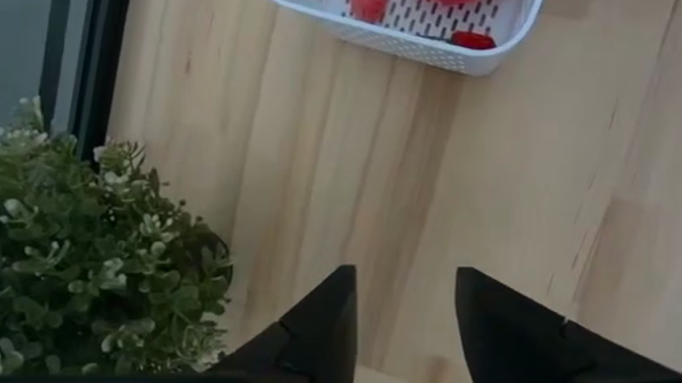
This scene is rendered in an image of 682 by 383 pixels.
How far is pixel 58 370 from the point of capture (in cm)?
16.0

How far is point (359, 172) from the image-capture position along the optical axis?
31.5cm

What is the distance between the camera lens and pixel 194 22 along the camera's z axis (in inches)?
13.81

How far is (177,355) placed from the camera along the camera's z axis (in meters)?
0.198

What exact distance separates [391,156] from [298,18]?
0.123 metres

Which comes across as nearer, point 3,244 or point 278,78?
point 3,244

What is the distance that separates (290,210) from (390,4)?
0.533 feet

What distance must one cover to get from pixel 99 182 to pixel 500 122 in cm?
23.6

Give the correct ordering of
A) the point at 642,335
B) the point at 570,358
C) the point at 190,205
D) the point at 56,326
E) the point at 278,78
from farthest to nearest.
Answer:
the point at 190,205 > the point at 278,78 > the point at 642,335 > the point at 56,326 > the point at 570,358

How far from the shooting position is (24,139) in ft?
0.617

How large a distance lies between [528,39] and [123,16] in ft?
1.022

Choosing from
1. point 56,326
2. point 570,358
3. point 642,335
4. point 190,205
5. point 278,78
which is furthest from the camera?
point 190,205

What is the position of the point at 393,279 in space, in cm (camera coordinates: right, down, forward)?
(3.8, 6.3, 30.9)

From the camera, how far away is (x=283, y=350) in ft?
0.210

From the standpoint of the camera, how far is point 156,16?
14.21 inches

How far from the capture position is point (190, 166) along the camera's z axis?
35.4 centimetres

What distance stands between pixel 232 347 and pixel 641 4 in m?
0.375

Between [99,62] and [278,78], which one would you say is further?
[99,62]

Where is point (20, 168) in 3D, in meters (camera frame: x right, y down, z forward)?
(-0.131, -0.009, 0.186)

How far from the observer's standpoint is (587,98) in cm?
27.1

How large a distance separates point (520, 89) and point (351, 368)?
0.247 m

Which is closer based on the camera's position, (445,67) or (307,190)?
(445,67)

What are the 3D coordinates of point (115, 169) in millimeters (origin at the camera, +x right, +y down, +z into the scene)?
(-106, -10, 213)
